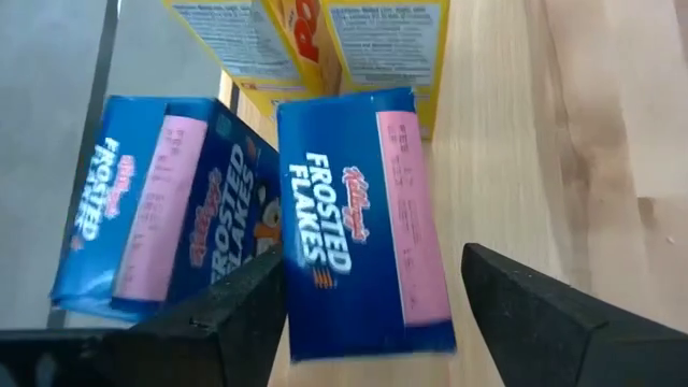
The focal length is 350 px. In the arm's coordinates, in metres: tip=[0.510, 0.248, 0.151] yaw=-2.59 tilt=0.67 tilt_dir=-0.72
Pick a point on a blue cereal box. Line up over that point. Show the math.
Blue cereal box: pixel (363, 220)
Going straight down, the gripper lands at: (379, 257)
Gap right in the image ≈ -0.001 m
Gap up in the image ≈ 0.006 m
Image right, in the arm's axes = (cos(yaw), sin(yaw)) = (cos(-2.59), sin(-2.59)) = (-0.852, -0.524)
Image up, in the arm's axes = (-sin(yaw), cos(yaw)) = (0.524, -0.852)
Move = gap right · image right + gap up · image up = -0.001 · (-0.852, -0.524) + 0.006 · (0.524, -0.852) = (0.004, -0.005) m
Target = tip + move = (0.510, 0.248) + (0.004, -0.005) = (0.514, 0.243) m
Length of the move = √(0.004² + (-0.005)²) = 0.006 m
Lined up before moving (within 0.02 m)? 0.006 < 0.02, so yes
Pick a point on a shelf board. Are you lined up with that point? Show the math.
Shelf board: pixel (516, 129)
Going straight down, the gripper lands at: (379, 257)
Gap right in the image ≈ 0.071 m
Gap up in the image ≈ 0.085 m
Image right, in the arm's axes = (cos(yaw), sin(yaw)) = (cos(-2.59), sin(-2.59)) = (-0.852, -0.524)
Image up, in the arm's axes = (-sin(yaw), cos(yaw)) = (0.524, -0.852)
Move = gap right · image right + gap up · image up = 0.071 · (-0.852, -0.524) + 0.085 · (0.524, -0.852) = (-0.016, -0.110) m
Target = tip + move = (0.510, 0.248) + (-0.016, -0.110) = (0.494, 0.138) m
Length of the move = √((-0.016)² + (-0.110)²) = 0.111 m
Lined up (within 0.02 m)? 0.111 ≥ 0.02, so no
